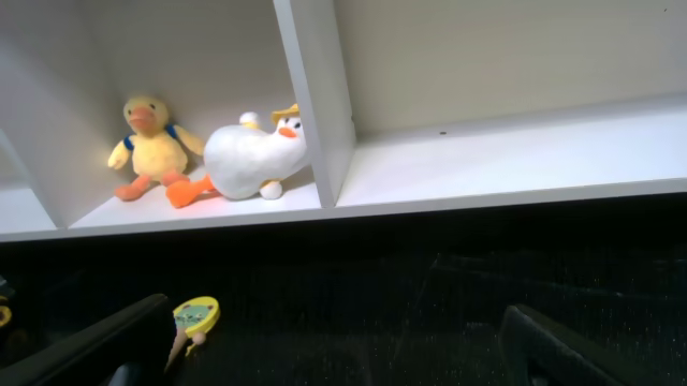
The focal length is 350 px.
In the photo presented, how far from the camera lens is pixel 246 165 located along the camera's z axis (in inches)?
13.51

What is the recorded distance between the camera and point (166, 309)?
9.5 cm

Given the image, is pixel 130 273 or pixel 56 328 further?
pixel 130 273

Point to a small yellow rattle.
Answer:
(193, 318)

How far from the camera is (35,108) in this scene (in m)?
0.372

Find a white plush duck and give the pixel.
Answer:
(252,159)

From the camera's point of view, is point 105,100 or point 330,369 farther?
point 105,100

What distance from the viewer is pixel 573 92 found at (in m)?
0.438

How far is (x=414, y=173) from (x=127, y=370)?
307 mm

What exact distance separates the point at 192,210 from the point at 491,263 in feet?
1.014

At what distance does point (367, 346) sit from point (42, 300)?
16.52 inches

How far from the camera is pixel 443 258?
14.31 inches

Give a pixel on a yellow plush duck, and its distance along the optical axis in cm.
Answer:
[152,145], 43.9 cm

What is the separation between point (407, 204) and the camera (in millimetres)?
313

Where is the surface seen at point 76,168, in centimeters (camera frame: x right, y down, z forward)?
(-31.0, -3.2, 40.8)

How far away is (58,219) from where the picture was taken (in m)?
0.389

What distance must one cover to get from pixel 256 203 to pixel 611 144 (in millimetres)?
354

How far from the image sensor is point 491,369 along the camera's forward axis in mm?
252

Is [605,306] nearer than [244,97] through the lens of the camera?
Yes

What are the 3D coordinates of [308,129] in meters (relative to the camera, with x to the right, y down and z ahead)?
(-0.028, -0.058, 0.303)
